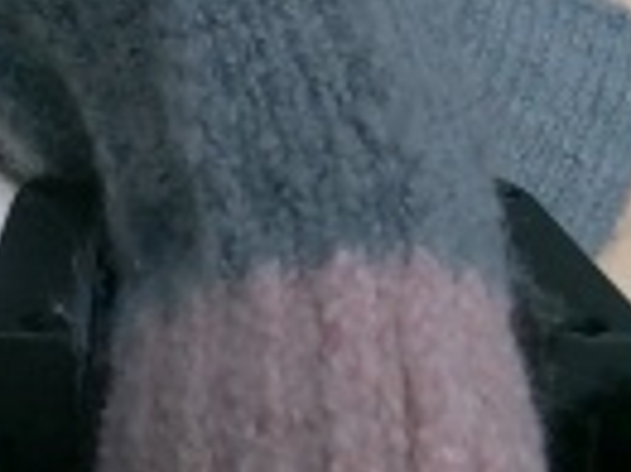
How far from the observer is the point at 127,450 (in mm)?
77

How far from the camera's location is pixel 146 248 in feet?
0.278

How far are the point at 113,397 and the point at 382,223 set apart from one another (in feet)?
0.081

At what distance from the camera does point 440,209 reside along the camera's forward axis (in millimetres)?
83

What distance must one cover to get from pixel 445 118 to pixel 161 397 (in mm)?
33

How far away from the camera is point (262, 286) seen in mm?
80

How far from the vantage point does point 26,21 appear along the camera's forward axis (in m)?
0.090

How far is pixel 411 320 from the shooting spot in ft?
0.257

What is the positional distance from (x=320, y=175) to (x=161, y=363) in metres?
0.019

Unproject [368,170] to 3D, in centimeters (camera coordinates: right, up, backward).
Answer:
(0.4, 0.5, -8.3)

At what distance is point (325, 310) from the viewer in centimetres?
7.8

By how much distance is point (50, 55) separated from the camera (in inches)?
3.54

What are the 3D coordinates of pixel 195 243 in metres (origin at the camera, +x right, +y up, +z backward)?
(-0.010, -0.001, -0.082)

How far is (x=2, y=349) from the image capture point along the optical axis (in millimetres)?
74

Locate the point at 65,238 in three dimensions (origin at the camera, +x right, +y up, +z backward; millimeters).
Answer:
(-22, 0, -88)
